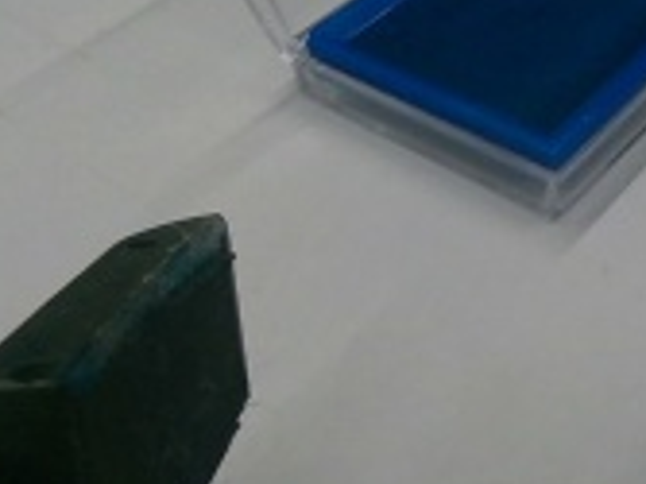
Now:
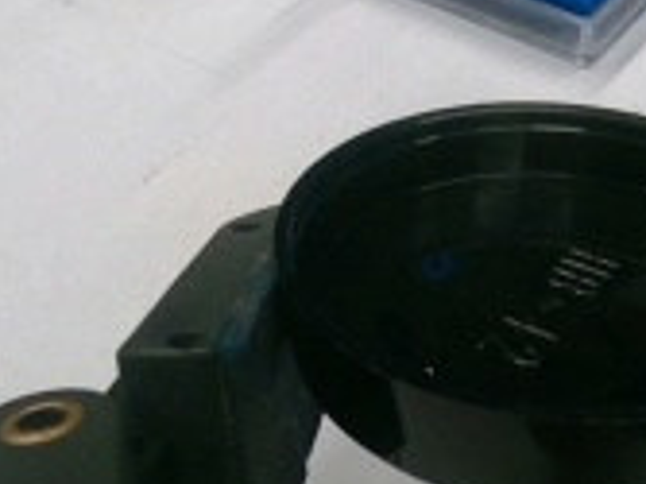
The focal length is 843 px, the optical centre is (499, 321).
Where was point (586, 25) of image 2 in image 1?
[552, 179]
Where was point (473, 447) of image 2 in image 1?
on the gripper
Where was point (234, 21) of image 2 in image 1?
[175, 145]
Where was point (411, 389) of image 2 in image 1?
on the gripper
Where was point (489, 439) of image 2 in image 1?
on the gripper
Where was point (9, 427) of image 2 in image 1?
on the gripper
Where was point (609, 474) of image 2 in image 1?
on the gripper
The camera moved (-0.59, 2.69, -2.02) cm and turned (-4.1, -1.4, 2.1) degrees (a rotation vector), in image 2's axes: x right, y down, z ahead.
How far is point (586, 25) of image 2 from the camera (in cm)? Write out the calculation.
In image 1: (552, 179)
Lens distortion: small
With the camera's turn undone = (552, 179) rotated by (4.1, 1.4, -2.1) degrees = (567, 114)
Shift in y = 114 - 25 = 89 px
Pixels from centre = 114 - 321 = -207 px
Depth = (focal length * move down - pixels from centre * move ahead) / shift = (843 * 2.69 - (-207) * (-2.02)) / 89 = (2267.67 - 418.14) / 89 = 1849.53 / 89 = 20.8 cm
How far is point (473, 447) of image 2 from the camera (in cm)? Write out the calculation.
In image 1: it moves with the camera, so can't triangulate
Estimated depth ≈ 7.3 cm
